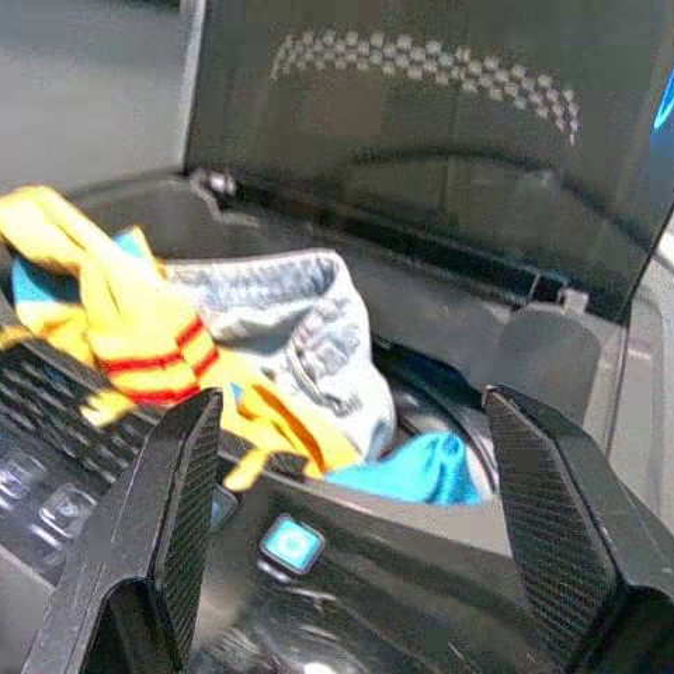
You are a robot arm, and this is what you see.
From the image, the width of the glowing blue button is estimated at 1.9 centimetres.
